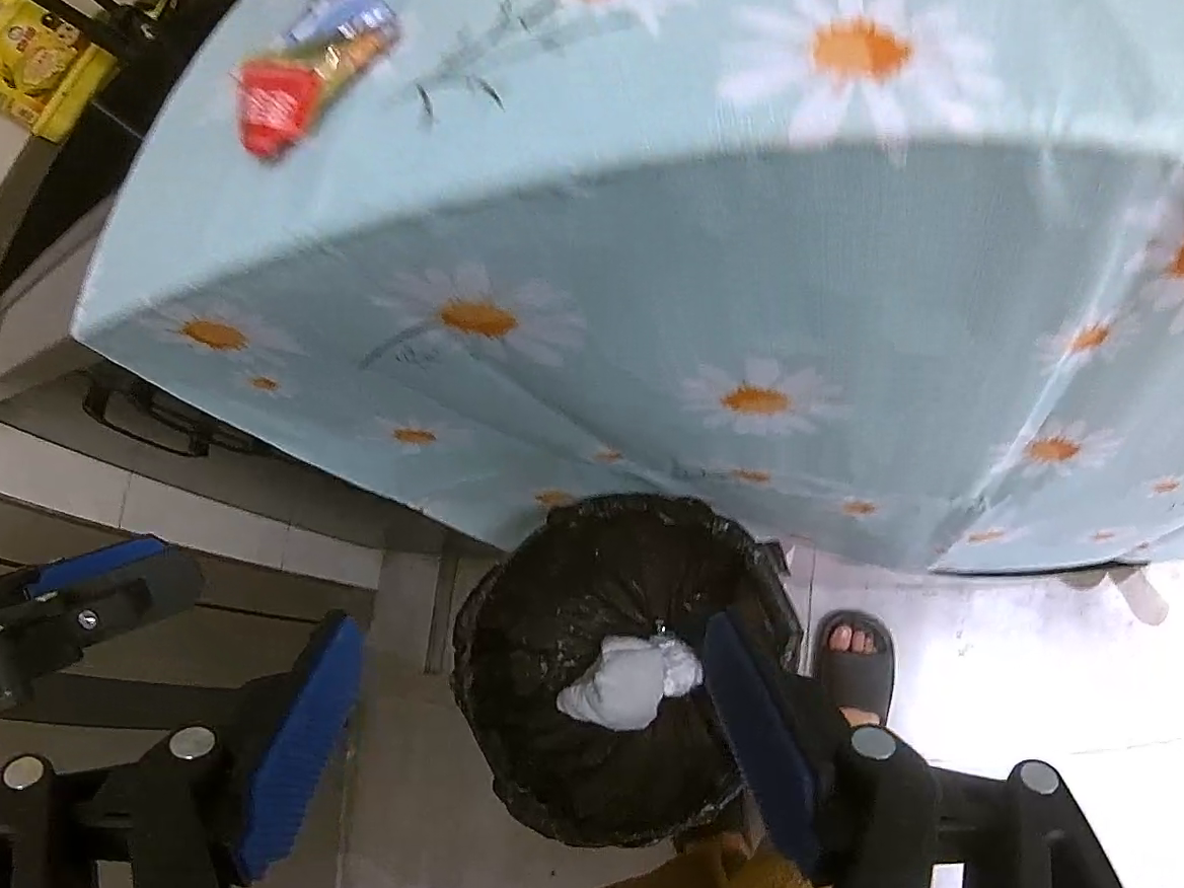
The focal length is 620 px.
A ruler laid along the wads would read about 10.9 cm.
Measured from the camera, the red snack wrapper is 15.0 cm away.
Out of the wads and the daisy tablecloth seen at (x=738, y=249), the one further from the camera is the wads.
